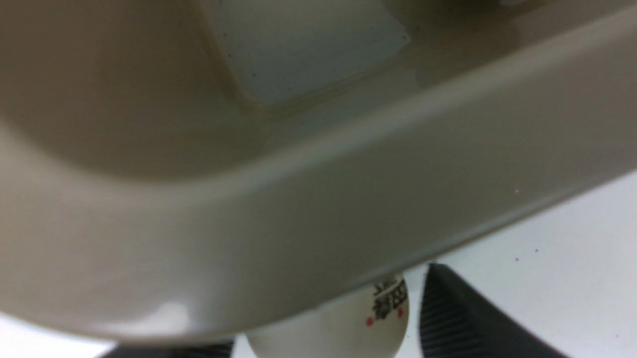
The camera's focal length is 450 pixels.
Tell me how far it is between pixel (487, 258) and pixel (398, 31). Use cm. A rough figure will do.
7 centimeters
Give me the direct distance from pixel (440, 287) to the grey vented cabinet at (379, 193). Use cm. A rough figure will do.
not in this picture
What is the distance between the camera and the logo-printed ball? Use cm. A rough figure will do.
12 centimeters
